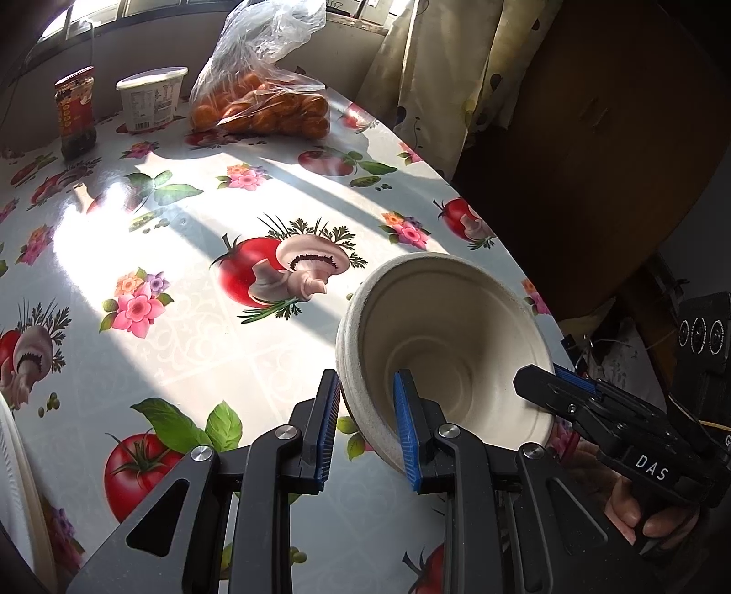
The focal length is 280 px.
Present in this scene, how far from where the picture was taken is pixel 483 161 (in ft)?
2.756

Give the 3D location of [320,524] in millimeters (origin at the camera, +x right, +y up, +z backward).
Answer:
(-23, -114, -114)

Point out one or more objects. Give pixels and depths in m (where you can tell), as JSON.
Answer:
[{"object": "white tub", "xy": [150, 103]}, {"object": "curtain", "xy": [438, 78], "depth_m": 0.396}, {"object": "red jar", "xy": [75, 112]}, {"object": "patterned tablecloth", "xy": [182, 256], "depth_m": 0.176}, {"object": "dark wooden cabinet", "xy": [594, 151]}]

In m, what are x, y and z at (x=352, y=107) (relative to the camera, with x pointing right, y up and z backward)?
(-0.020, 0.336, -0.386)

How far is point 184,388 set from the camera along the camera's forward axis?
13.1 centimetres

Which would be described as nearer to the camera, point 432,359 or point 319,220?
point 432,359

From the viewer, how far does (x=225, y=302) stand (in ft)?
0.556

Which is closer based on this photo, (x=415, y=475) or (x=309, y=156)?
(x=415, y=475)

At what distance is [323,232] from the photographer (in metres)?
0.234

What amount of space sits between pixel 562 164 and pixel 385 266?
0.892 m

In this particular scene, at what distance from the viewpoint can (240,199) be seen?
0.748 ft

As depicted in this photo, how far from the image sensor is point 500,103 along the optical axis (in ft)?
2.180

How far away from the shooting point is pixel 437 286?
0.170 meters

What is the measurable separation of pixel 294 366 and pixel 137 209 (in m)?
0.207

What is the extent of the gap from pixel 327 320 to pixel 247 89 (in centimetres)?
34.0

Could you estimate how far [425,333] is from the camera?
0.587 feet

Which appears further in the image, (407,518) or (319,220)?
(319,220)

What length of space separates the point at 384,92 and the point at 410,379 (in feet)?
2.366
